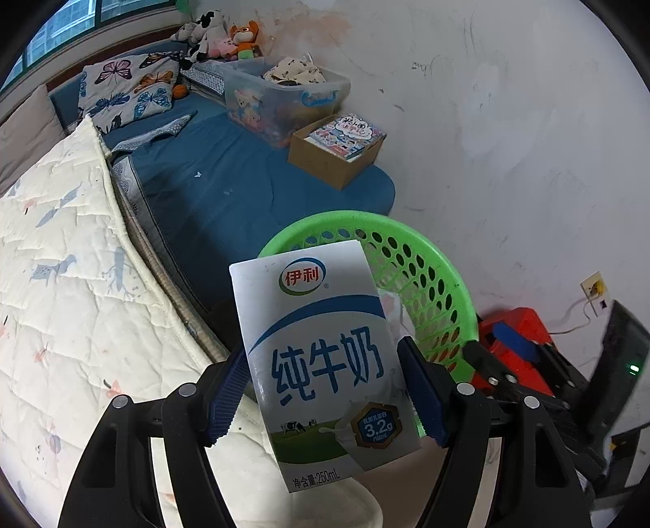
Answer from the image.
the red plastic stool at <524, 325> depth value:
0.529 m
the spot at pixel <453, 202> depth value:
0.740 m
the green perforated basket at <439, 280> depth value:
0.317 m
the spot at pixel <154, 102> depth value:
0.783 m
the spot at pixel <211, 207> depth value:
0.605 m
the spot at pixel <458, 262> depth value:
0.857 m
